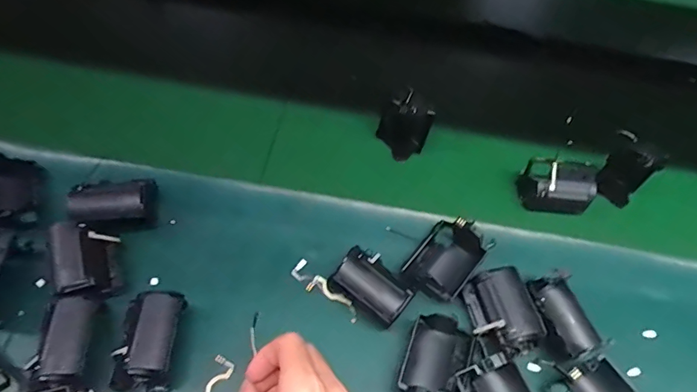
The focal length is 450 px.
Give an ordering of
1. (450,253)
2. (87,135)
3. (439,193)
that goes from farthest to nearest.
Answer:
(87,135), (439,193), (450,253)

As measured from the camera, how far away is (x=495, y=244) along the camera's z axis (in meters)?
0.440

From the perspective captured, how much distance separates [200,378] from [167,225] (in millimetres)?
148

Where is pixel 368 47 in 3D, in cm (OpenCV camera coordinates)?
(3.8, -28.5, 86.4)

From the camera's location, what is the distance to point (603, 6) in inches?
36.23

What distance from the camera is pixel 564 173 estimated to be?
1.518ft

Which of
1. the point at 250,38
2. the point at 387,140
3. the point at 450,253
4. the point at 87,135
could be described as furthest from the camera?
the point at 250,38

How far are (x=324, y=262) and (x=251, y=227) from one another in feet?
0.252

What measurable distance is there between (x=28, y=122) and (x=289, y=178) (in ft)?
1.897

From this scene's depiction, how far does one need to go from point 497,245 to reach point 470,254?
39 millimetres

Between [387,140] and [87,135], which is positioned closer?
[387,140]

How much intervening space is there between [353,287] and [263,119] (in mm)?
236

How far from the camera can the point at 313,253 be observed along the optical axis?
42.8cm

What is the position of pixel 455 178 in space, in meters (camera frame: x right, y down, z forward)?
(0.143, -0.023, 0.601)

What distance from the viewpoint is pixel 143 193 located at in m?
0.409

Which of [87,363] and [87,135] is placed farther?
[87,135]

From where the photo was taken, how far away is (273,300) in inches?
15.95

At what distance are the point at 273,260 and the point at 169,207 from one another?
11.3 centimetres

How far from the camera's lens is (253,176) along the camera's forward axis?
1.758 feet

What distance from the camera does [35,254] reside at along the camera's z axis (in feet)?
1.341

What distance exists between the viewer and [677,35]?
95.1 centimetres

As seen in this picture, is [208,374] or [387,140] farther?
[387,140]

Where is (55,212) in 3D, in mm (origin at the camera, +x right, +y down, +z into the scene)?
(-265, 15, 407)
